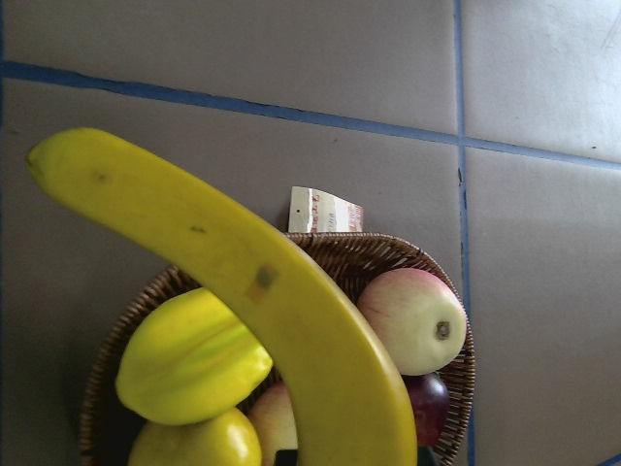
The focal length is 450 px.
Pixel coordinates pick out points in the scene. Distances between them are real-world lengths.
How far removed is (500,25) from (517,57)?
0.042 metres

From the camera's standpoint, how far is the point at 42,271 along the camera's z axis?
27.3cm

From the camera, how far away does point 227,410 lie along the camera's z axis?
259mm

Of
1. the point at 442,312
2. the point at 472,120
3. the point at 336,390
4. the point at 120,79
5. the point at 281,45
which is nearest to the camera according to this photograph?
the point at 336,390

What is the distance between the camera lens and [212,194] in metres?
0.139

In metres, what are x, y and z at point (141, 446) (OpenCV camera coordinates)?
(-0.094, 0.118, 0.247)

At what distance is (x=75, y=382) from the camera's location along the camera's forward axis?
279mm

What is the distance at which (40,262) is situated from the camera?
0.895 feet

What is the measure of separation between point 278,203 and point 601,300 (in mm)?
483

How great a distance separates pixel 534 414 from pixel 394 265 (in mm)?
289

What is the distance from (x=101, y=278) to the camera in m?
0.289

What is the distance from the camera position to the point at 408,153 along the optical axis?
42.8 cm

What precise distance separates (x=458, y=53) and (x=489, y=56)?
0.163 feet

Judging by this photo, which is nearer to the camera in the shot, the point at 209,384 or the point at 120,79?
the point at 209,384

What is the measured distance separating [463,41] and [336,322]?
44.1 cm

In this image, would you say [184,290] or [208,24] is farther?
[208,24]

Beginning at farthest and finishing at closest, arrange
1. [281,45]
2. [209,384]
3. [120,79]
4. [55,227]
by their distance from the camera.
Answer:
1. [281,45]
2. [120,79]
3. [55,227]
4. [209,384]

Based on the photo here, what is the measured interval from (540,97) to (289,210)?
372 millimetres

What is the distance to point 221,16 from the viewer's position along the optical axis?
337 mm

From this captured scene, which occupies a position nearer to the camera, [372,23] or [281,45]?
[281,45]

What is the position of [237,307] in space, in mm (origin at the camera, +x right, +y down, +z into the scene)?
(-22, 22, 130)

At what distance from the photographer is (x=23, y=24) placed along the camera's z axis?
27.2 cm

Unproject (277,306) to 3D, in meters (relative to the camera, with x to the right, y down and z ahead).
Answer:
(-0.010, 0.021, 0.127)
